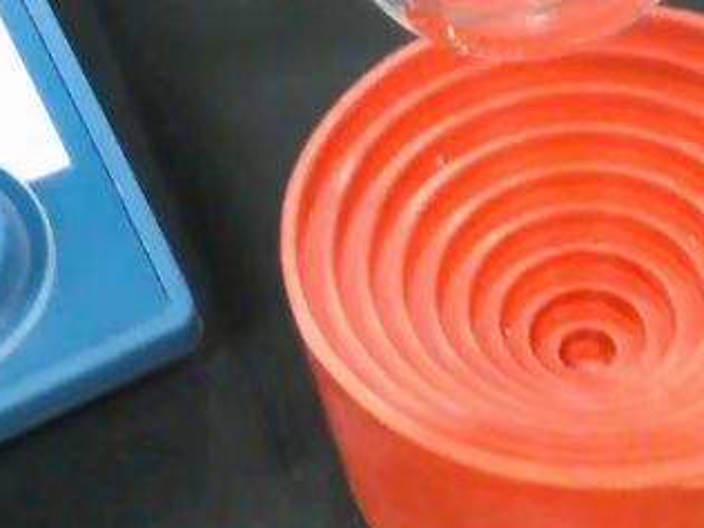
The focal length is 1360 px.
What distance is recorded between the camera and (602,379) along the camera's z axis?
21.8 centimetres

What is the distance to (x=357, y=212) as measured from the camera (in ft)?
0.716

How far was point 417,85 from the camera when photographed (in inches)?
8.89

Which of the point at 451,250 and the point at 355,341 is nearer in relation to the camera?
the point at 355,341

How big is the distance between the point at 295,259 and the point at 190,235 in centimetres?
7.5

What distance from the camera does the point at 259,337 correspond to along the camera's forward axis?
0.259 metres

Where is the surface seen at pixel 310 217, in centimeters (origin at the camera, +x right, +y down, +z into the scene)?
(-0.6, -0.7, 21.4)

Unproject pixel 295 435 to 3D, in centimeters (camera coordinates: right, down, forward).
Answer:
(-1.0, 3.0, 24.6)

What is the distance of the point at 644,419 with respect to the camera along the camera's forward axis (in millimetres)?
195

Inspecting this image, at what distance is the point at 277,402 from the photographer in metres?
0.250

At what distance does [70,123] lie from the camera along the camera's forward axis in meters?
0.244

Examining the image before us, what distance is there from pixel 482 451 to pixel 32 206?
0.096 m

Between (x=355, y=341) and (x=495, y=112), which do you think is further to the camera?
(x=495, y=112)

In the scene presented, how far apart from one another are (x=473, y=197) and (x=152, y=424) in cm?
7.3

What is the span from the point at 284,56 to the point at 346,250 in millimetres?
102

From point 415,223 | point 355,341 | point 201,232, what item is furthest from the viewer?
point 201,232

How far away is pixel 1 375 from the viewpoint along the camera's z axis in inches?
9.10

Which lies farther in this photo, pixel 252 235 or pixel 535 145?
pixel 252 235

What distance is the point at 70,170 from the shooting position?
24.1 centimetres

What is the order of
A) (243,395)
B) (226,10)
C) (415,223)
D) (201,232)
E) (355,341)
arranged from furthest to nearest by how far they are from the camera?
(226,10) > (201,232) > (243,395) > (415,223) > (355,341)

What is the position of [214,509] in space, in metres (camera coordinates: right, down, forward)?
(-0.023, 0.042, 0.239)

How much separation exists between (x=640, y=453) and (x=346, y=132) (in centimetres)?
7.2

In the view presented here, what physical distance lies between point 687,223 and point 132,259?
0.310ft
